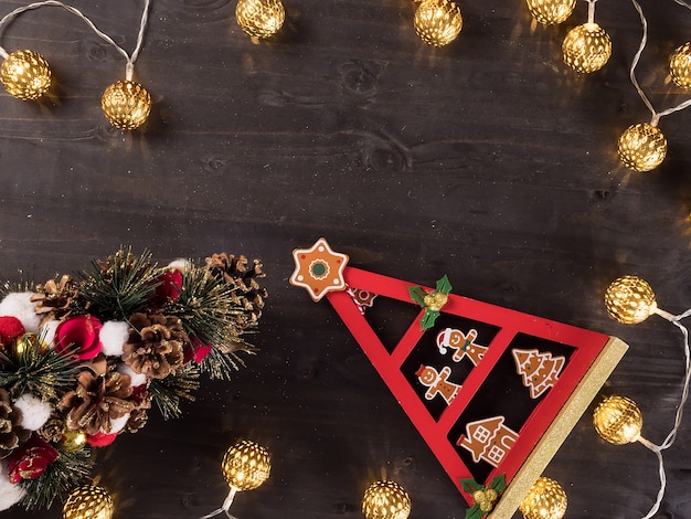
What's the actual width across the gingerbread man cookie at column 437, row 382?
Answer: 25 mm.
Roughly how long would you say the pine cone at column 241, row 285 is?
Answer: 42 mm.
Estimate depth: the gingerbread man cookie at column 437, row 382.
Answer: 571 mm.
